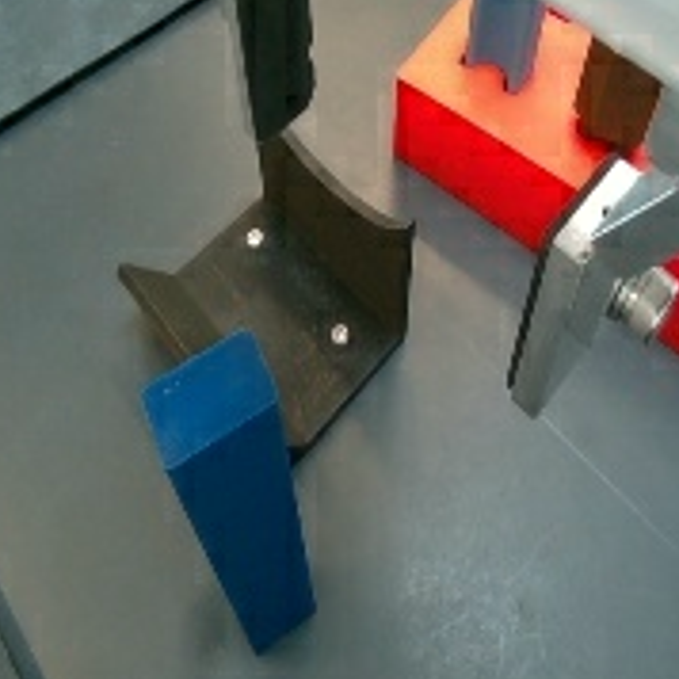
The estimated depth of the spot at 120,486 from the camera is 0.314 m.
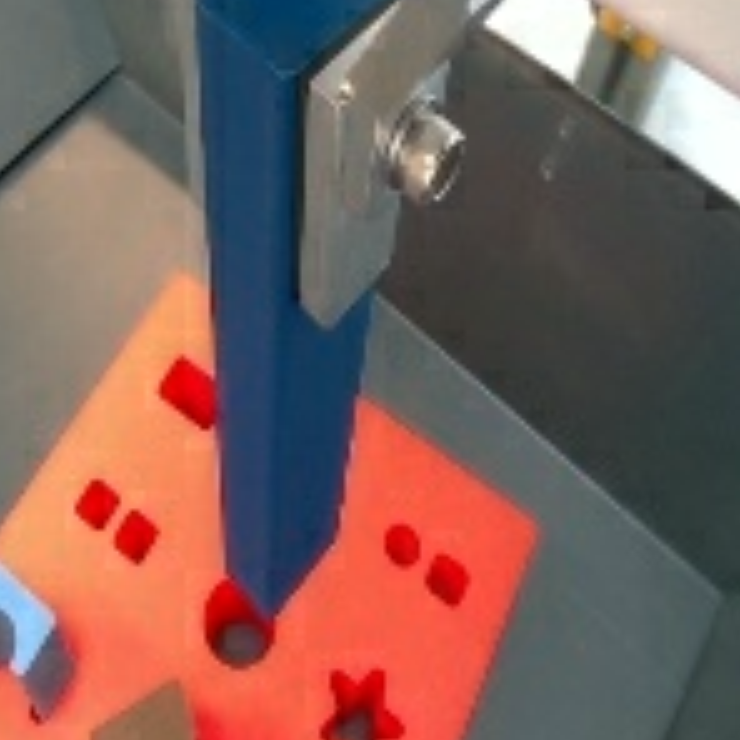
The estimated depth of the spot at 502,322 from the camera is 0.483 m.
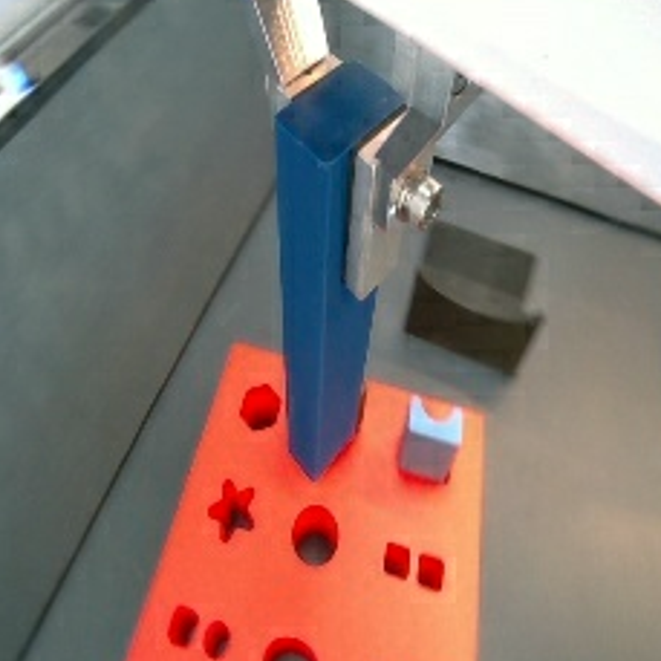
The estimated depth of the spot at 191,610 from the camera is 0.320 m.
